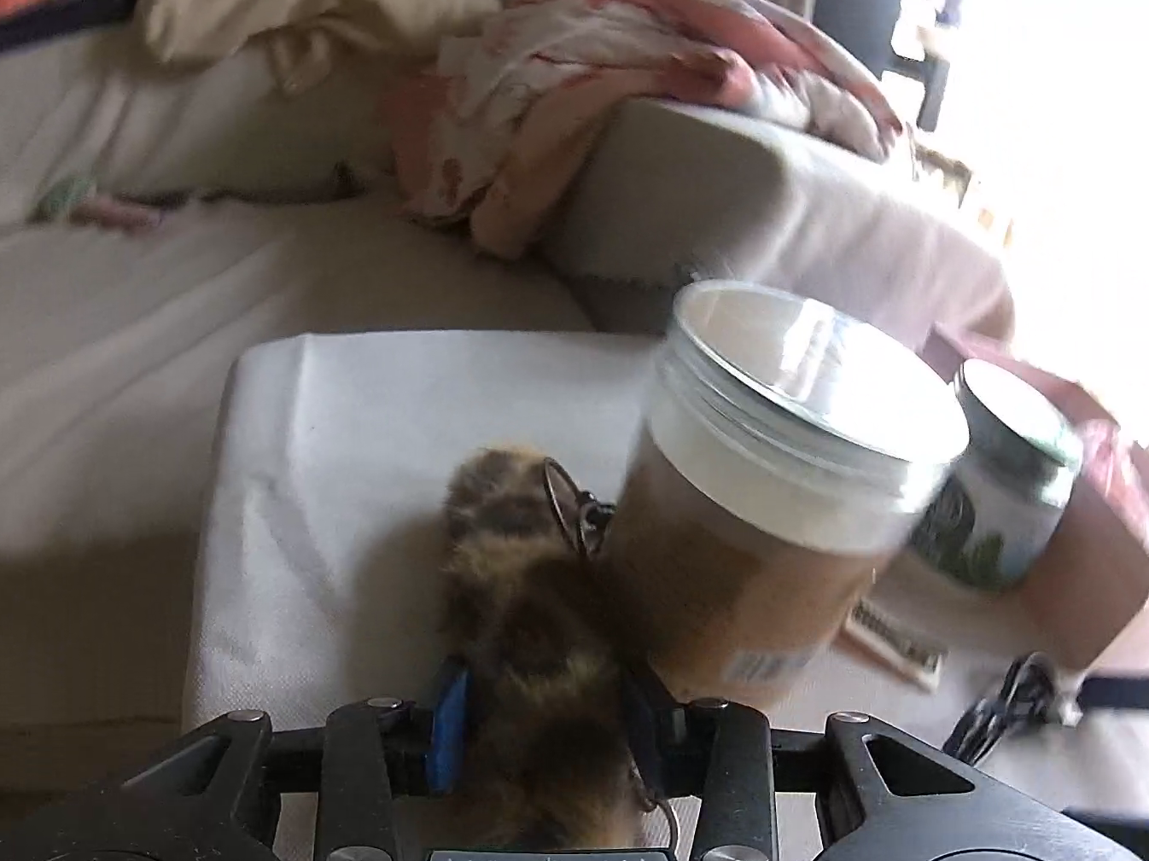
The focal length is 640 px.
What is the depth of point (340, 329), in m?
0.423
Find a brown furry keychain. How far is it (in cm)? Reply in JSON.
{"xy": [534, 641], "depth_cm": 13.7}
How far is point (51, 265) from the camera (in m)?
0.464
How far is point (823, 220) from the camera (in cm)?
31.1
